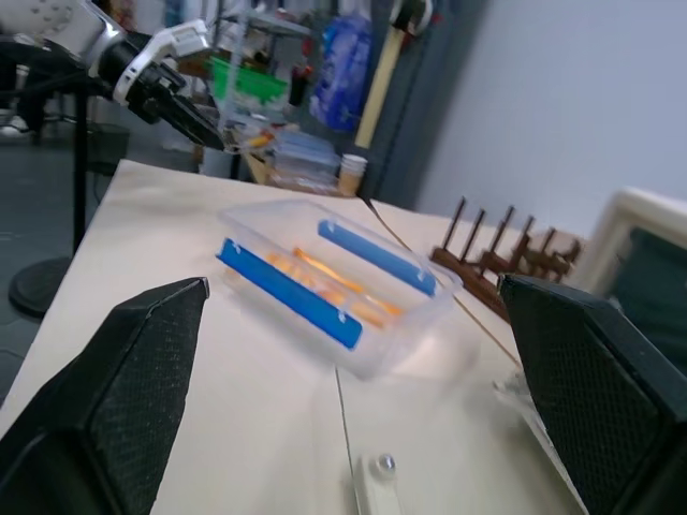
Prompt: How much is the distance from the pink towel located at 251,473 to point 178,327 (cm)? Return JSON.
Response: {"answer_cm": null}

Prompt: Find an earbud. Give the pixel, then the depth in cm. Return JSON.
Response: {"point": null, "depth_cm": null}

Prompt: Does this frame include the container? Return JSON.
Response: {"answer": true}

